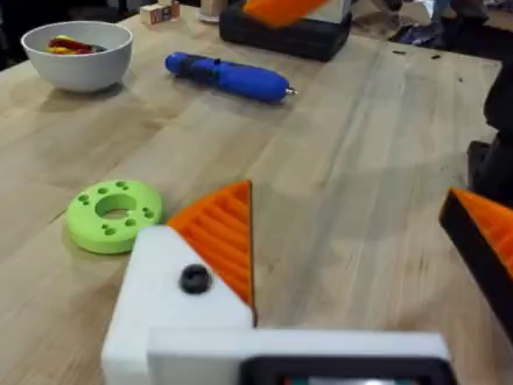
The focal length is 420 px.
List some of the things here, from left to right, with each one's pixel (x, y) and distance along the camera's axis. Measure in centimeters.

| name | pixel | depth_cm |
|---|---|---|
| green ring | [86, 225] | 37.5 |
| white bowl | [97, 71] | 58.1 |
| wooden block | [150, 14] | 90.0 |
| blue electric screwdriver | [261, 84] | 61.2 |
| black case | [304, 39] | 77.7 |

